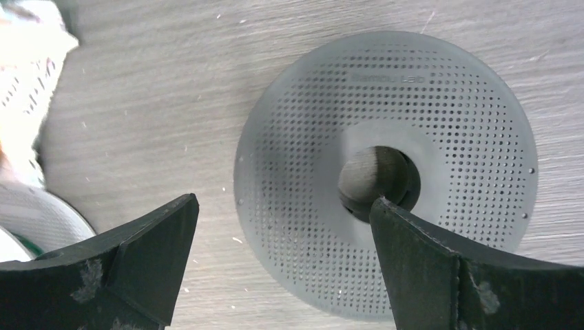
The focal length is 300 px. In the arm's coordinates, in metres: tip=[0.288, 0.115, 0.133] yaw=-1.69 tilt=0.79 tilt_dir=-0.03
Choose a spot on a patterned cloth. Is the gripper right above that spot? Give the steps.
Patterned cloth: at (31, 20)
Going straight down, the gripper lands at: (290, 187)
Error right in the picture ≈ -0.214 m
Error up in the picture ≈ 0.129 m
Picture right, in the arm's axes = (cos(yaw), sin(yaw)) = (cos(-1.69), sin(-1.69)) = (-0.119, -0.993)
Picture up, in the arm's axes = (-sin(yaw), cos(yaw)) = (0.993, -0.119)
Move = error right × picture right + error up × picture up = -0.214 × (-0.119, -0.993) + 0.129 × (0.993, -0.119) = (0.154, 0.197) m
Goal = tip + move = (0.288, 0.115) + (0.154, 0.197) = (0.442, 0.312) m
Distance to move = √(0.154² + 0.197²) = 0.250 m
Lined up (within 0.02 m)? 0.250 ≥ 0.02, so no
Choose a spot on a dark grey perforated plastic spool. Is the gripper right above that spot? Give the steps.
Dark grey perforated plastic spool: at (392, 89)
Going straight down, the gripper lands at: (290, 187)
Error right in the picture ≈ 0.065 m
Error up in the picture ≈ 0.065 m
Picture right, in the arm's axes = (cos(yaw), sin(yaw)) = (cos(-1.69), sin(-1.69)) = (-0.119, -0.993)
Picture up, in the arm's axes = (-sin(yaw), cos(yaw)) = (0.993, -0.119)
Move = error right × picture right + error up × picture up = 0.065 × (-0.119, -0.993) + 0.065 × (0.993, -0.119) = (0.057, -0.072) m
Goal = tip + move = (0.288, 0.115) + (0.057, -0.072) = (0.345, 0.043) m
Distance to move = √(0.057² + (-0.072)²) = 0.092 m
Lined up (within 0.02 m)? 0.092 ≥ 0.02, so no
